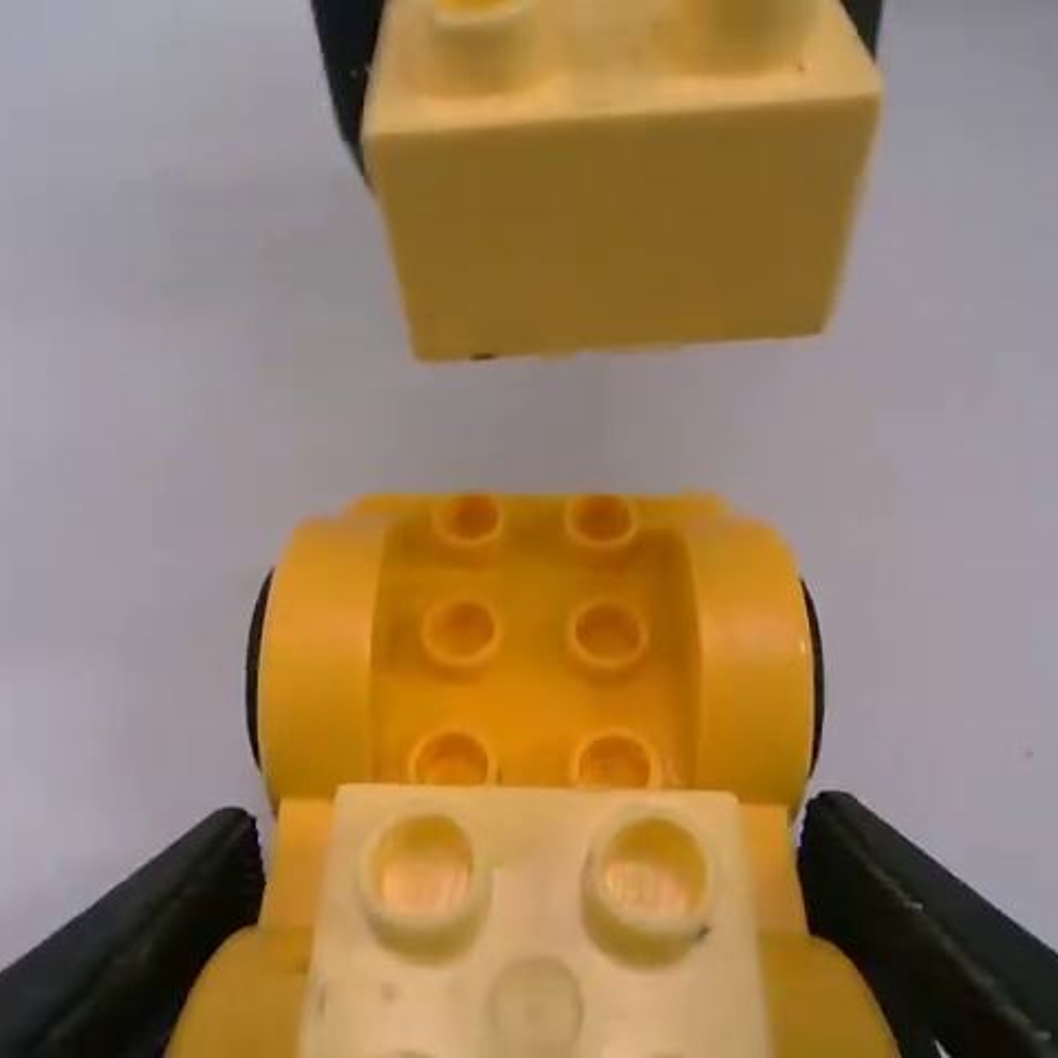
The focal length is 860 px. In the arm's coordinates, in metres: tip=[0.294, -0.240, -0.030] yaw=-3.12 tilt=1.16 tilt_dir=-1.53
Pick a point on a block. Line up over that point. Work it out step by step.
Block: at (605, 175)
Spot straight below the gripper: (528, 849)
Offset right in the image ≈ 0.009 m
Offset up in the image ≈ 0.018 m
Image right, in the arm's axes = (cos(yaw), sin(yaw)) = (cos(-3.12), sin(-3.12)) = (-1.000, -0.022)
Image up, in the arm's axes = (-sin(yaw), cos(yaw)) = (0.022, -1.000)
Move = offset right · image right + offset up · image up = 0.009 · (-1.000, -0.022) + 0.018 · (0.022, -1.000) = (-0.009, -0.018) m
Target = tip + move = (0.294, -0.240) + (-0.009, -0.018) = (0.285, -0.258) m
Distance to move = √((-0.009)² + (-0.018)²) = 0.02012 m
Lined up already (within 0.02 m)? 0.02012 ≥ 0.02, so no
